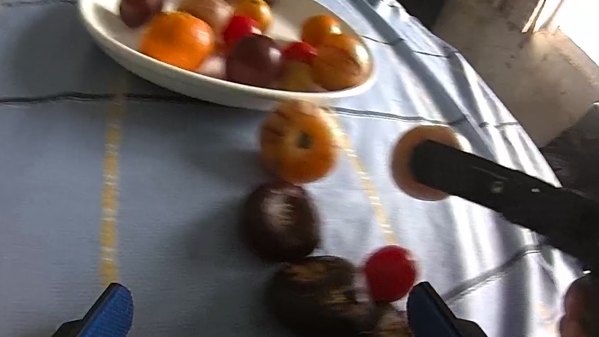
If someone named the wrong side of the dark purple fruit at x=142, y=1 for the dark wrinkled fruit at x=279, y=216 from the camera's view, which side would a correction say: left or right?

Right

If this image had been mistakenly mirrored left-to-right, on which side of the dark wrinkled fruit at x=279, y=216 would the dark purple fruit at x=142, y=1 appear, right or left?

Right

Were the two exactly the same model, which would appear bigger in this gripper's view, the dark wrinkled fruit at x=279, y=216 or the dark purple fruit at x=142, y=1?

The dark wrinkled fruit

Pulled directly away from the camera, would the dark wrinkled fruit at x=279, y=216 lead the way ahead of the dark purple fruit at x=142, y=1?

No

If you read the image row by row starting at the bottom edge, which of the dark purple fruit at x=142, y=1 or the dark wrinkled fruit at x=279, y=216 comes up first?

The dark wrinkled fruit

